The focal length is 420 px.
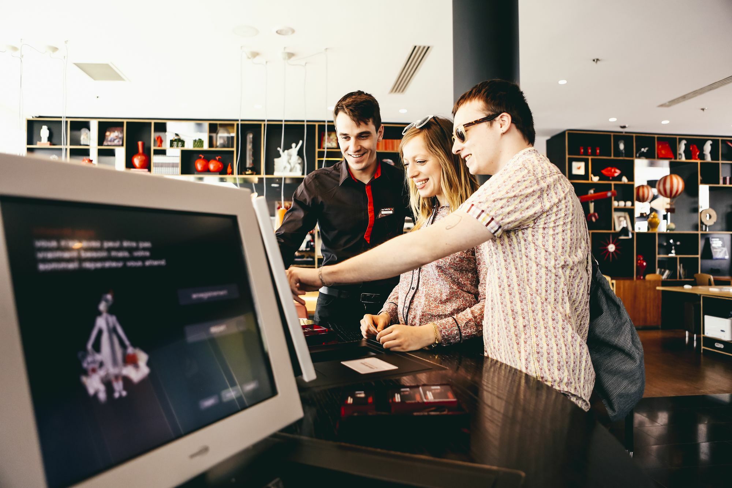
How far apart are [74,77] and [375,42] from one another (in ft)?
11.4

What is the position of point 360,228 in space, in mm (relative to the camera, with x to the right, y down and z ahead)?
(-28, -82, 2186)

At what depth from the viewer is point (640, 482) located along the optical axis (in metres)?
0.50

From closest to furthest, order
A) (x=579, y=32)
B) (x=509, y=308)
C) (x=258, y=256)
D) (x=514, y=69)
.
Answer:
(x=258, y=256) → (x=509, y=308) → (x=514, y=69) → (x=579, y=32)

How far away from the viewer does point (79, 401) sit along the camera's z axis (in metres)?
0.40

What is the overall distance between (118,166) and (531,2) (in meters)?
6.21

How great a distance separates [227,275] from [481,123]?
2.77ft

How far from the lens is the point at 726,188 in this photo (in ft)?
25.7

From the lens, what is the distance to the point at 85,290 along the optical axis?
423mm

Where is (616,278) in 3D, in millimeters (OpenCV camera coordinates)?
(4196, 569, 7043)

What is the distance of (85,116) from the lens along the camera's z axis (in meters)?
6.29

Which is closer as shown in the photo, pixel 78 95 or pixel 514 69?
pixel 514 69

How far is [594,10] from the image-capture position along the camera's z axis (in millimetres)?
3490

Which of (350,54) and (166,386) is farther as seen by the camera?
(350,54)

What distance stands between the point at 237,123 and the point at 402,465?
22.0 ft

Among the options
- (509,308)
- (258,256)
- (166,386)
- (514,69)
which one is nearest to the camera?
(166,386)

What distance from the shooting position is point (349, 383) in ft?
2.83

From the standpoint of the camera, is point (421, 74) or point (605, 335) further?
point (421, 74)

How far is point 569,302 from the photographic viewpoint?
0.97 metres

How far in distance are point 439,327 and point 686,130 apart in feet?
27.0

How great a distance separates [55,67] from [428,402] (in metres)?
5.53

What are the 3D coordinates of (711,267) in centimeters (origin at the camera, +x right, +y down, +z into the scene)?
(641, 43, 782)

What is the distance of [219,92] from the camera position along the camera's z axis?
17.3 feet
